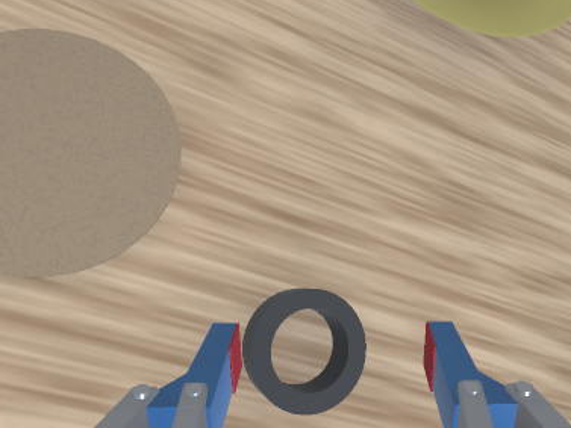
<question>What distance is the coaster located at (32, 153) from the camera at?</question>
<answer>7.5 inches.</answer>
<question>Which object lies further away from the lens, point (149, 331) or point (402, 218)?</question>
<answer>Point (402, 218).</answer>
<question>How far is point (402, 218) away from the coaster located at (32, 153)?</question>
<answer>6.3 inches.</answer>
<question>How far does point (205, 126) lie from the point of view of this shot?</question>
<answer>8.4 inches.</answer>
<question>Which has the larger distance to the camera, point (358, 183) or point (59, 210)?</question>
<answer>Point (358, 183).</answer>
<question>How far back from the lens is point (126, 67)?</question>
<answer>8.0 inches.</answer>
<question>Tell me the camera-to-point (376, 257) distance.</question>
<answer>8.8 inches.</answer>
